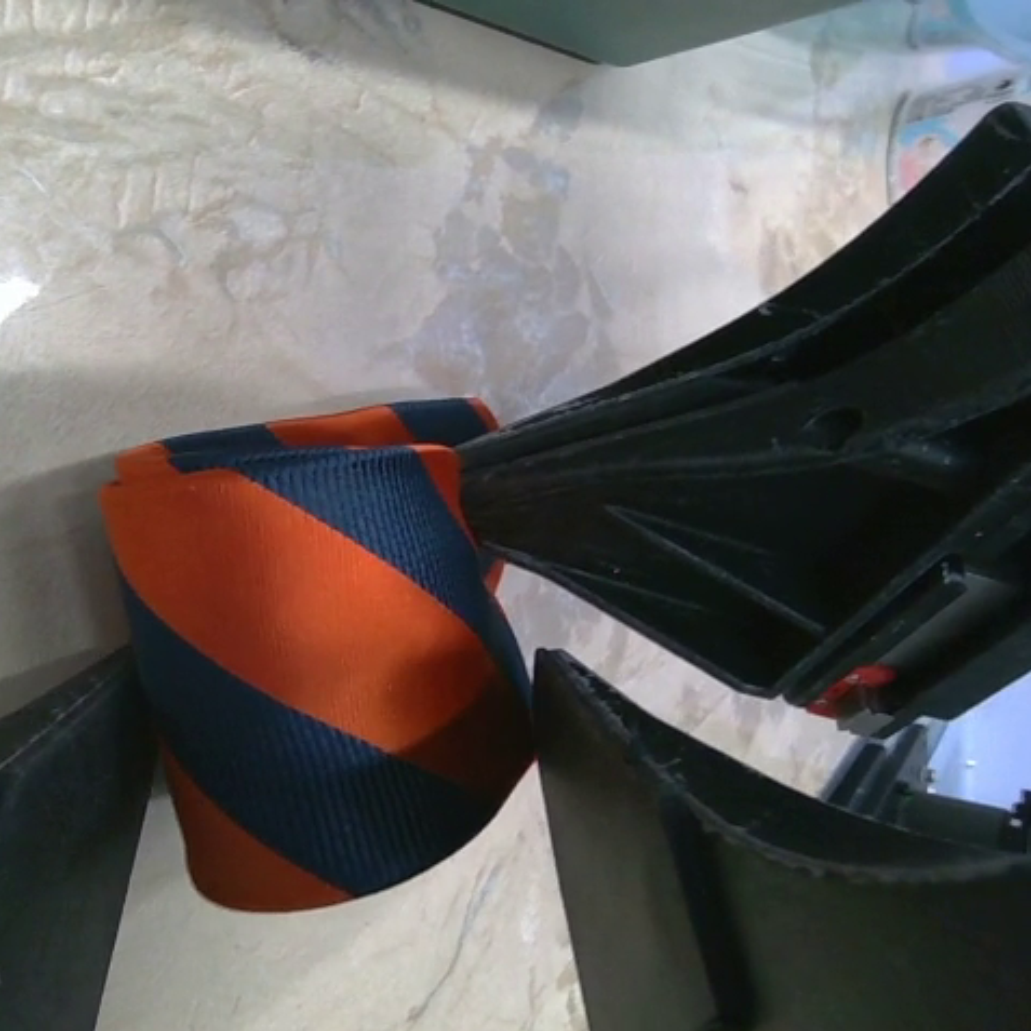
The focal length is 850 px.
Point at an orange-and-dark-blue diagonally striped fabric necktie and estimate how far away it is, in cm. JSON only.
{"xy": [331, 668], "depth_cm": 11.6}
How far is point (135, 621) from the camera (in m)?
0.12
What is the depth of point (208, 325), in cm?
15.9
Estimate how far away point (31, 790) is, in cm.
9.1
